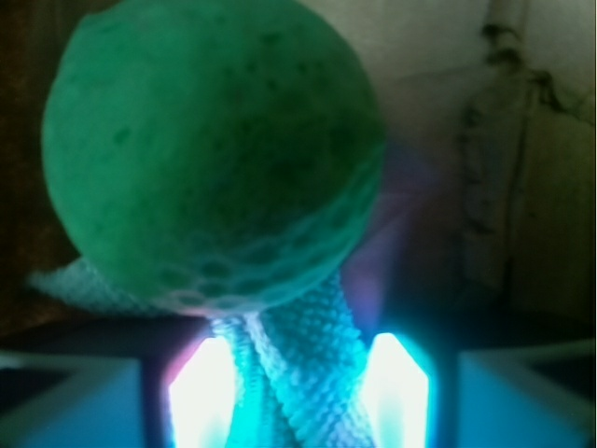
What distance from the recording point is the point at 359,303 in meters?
0.065

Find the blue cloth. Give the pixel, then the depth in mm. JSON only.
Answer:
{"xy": [303, 373], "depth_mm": 60}

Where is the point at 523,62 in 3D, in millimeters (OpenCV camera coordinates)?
(38, -27, 45)

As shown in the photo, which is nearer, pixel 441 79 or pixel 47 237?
pixel 441 79

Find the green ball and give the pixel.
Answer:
(210, 149)

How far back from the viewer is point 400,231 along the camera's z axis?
59mm

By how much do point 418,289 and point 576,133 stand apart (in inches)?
1.53

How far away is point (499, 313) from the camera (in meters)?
0.058

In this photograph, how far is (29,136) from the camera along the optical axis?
2.58 inches

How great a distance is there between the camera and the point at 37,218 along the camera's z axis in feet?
0.226

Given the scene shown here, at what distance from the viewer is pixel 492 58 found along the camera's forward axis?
1.82 inches

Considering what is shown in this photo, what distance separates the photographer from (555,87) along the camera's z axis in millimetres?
45

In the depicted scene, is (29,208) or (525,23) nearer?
(525,23)

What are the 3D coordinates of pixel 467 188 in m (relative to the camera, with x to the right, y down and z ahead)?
(0.033, -0.007, 0.054)

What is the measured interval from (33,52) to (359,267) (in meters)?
0.085

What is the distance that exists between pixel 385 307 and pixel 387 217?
0.019m

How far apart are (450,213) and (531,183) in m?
0.014

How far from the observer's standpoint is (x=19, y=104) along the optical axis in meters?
0.063
